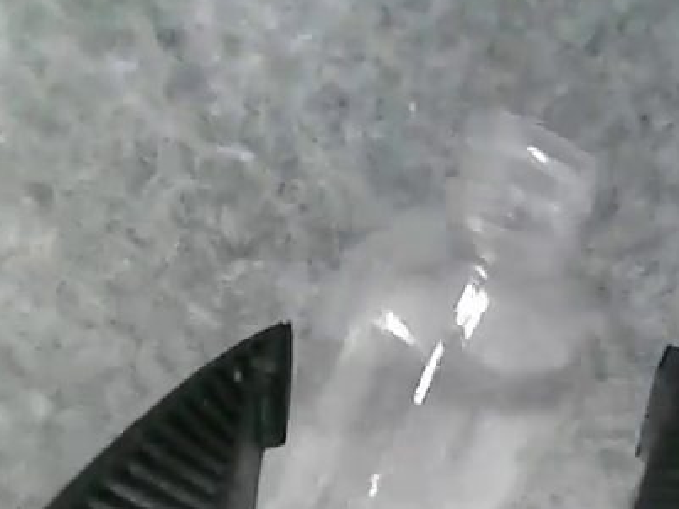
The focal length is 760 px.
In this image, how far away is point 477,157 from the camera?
0.426ft

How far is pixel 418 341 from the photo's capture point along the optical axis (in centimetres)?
14.8

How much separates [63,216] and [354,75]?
60 mm

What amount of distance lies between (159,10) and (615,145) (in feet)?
0.259

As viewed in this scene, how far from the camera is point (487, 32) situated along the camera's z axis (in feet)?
0.396

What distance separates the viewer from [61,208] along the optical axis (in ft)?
0.465

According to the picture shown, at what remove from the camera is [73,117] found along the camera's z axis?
13.4 cm

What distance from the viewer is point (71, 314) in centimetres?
15.2

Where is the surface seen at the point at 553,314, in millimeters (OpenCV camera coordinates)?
(40, 11, 142)

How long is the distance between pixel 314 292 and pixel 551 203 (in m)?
0.047

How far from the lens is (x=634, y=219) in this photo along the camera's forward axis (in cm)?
13.2

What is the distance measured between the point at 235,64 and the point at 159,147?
2.1cm

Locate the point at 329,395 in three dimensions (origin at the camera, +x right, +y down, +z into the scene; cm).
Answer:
(-0.2, 2.8, 15.5)

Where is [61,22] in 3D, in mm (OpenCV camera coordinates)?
(-46, -38, 127)

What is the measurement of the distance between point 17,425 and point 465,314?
0.097 meters

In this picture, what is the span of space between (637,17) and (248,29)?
0.062 meters

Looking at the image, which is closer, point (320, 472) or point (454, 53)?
point (454, 53)

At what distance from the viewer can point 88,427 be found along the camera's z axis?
0.536 feet

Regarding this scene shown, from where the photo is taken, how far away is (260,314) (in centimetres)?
14.8

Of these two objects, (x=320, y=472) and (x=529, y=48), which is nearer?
(x=529, y=48)
